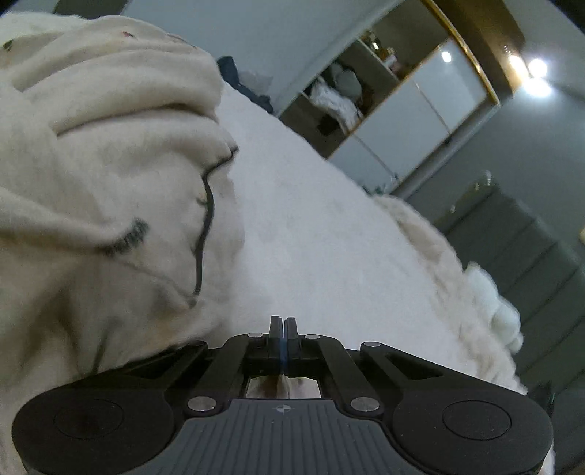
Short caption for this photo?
Tilted indoor view past a black gripper
Which is at less depth: the point near (438,248) or point (378,172)? Format: JSON
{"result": "point near (438,248)"}
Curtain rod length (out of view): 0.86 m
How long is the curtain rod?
The curtain rod is 0.86 m long.
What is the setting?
It is an indoor room, seen at a tilt, with lights at the upper right.
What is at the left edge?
Draped, pale beige fabric
